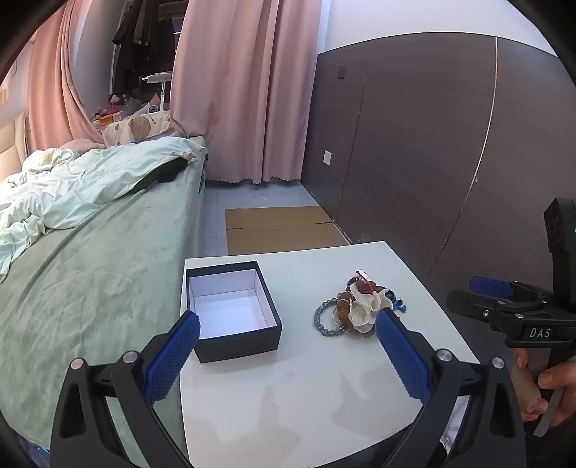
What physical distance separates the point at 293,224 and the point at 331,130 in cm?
69.4

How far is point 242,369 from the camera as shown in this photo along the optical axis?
0.240m

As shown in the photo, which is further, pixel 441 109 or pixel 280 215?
pixel 280 215

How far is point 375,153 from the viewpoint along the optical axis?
95.5cm

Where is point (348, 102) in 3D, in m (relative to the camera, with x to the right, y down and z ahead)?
(0.357, -0.853, 1.072)

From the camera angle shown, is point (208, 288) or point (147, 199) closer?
point (208, 288)

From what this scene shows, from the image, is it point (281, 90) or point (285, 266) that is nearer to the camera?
point (285, 266)

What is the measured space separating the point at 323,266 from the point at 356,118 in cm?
102.2

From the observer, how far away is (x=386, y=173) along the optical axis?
90.7 cm

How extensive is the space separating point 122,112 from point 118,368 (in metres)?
2.111

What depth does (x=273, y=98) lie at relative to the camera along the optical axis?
4.352ft

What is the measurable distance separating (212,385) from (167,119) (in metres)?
1.768

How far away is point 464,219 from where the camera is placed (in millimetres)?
550

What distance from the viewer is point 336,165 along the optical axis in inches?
52.12

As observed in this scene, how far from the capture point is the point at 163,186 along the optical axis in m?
0.648

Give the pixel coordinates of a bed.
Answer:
[90,252]

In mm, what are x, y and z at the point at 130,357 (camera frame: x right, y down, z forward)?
(-56, 40, 57)

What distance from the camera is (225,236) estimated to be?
3.942 feet
